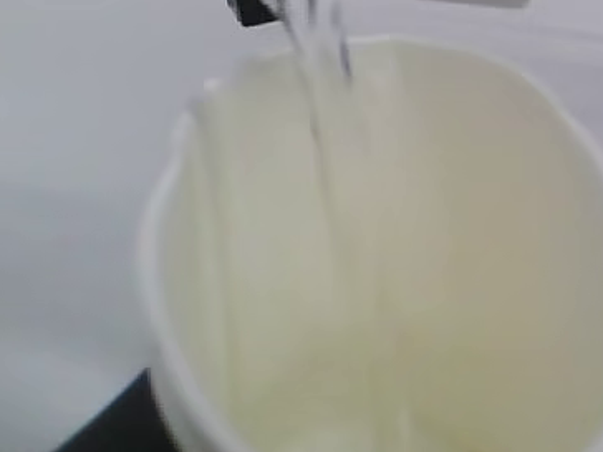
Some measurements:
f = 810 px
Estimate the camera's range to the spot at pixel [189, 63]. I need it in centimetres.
About 41.9 cm.
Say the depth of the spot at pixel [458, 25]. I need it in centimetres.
About 43.9 cm.
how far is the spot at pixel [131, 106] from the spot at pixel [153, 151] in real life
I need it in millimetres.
About 41 mm.
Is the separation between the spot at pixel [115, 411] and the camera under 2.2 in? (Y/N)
N.
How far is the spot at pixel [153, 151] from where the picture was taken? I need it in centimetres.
About 35.9 cm.
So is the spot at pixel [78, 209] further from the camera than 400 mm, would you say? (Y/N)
N.
